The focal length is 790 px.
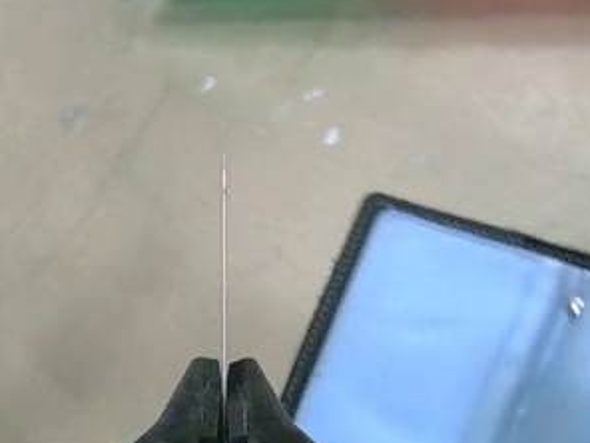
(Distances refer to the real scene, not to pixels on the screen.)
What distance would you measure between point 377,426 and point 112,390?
0.122 m

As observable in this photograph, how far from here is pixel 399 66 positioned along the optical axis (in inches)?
11.60

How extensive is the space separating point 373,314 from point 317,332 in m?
0.022

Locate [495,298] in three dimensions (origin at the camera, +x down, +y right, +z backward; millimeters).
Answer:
(24, 61, -244)

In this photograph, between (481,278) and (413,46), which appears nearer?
(481,278)

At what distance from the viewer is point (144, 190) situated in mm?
341

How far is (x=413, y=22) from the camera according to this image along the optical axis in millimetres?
298

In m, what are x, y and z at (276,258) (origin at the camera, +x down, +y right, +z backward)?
(0.014, -0.007, -0.294)

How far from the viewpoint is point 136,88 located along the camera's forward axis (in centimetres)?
36.5

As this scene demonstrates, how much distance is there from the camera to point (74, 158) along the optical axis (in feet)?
1.224

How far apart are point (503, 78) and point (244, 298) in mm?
119

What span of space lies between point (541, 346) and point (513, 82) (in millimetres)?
89

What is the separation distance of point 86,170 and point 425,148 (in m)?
0.168

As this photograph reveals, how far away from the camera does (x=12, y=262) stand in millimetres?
373

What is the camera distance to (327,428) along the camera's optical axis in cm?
25.4

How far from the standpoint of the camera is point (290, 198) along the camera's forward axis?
300 millimetres

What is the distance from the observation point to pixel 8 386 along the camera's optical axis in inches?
13.68

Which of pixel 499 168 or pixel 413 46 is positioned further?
pixel 413 46

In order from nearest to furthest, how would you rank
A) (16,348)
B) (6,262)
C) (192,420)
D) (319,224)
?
(192,420)
(319,224)
(16,348)
(6,262)

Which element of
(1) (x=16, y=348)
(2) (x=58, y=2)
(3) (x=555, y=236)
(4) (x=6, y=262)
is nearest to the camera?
(3) (x=555, y=236)

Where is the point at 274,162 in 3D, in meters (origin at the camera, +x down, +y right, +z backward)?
(-0.022, -0.009, -0.310)

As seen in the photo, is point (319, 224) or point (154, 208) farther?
point (154, 208)

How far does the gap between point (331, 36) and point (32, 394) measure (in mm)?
199
